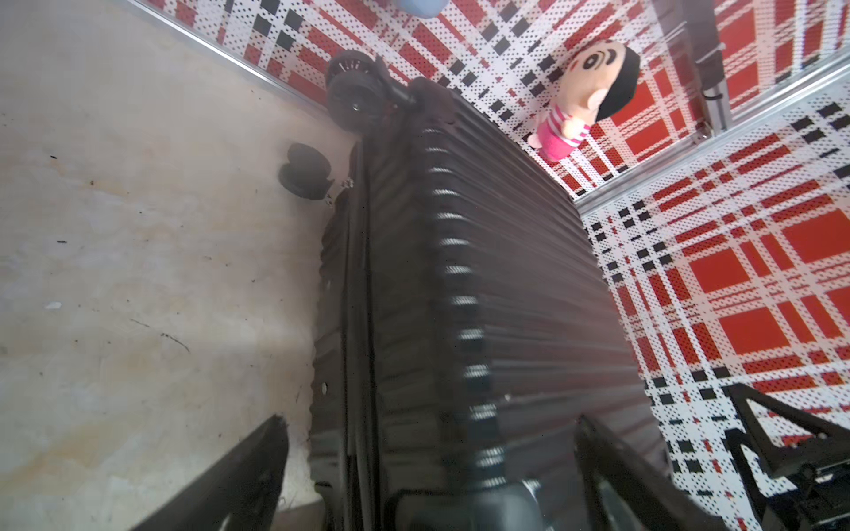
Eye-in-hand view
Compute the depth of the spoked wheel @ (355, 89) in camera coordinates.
about 25.7 cm

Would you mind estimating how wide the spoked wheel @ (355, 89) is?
about 5.3 cm

